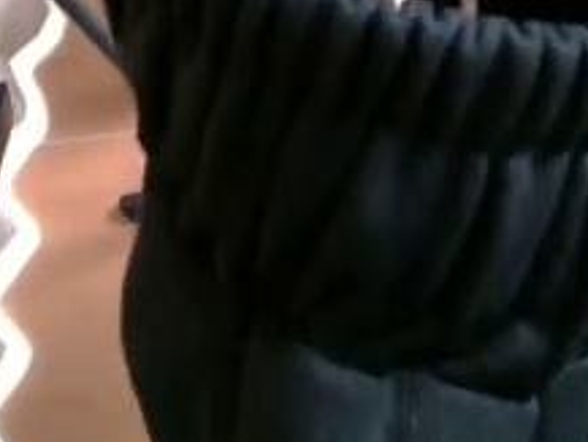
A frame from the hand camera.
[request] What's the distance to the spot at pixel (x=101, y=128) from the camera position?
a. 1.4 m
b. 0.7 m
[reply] a. 1.4 m
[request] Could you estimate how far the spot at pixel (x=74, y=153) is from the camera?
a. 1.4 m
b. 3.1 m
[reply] a. 1.4 m
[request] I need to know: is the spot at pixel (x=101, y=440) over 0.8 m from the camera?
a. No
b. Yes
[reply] b. Yes
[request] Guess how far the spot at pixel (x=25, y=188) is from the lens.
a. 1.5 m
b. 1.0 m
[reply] a. 1.5 m
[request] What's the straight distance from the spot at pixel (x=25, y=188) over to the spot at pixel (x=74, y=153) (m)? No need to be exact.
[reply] 0.1 m
